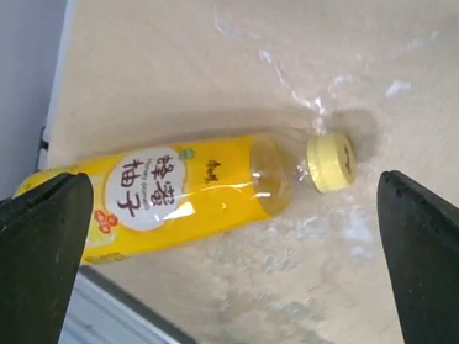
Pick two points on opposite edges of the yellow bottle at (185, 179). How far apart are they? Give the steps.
Physical size: about 5.3 cm
Endpoints: (177, 144), (200, 237)
Size in the image = sqrt((200 - 177)^2 + (237 - 144)^2) = 96 px
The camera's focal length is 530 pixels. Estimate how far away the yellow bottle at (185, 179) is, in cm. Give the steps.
Distance = focal length * physical size / size in the image = 530 * 5.3 / 96 = 29.3 cm
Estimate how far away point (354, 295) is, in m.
0.32
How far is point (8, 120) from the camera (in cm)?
41.3
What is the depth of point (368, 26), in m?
0.28
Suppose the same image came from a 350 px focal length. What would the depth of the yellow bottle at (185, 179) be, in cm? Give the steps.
Distance = focal length * physical size / size in the image = 350 * 5.3 / 96 = 19.3 cm
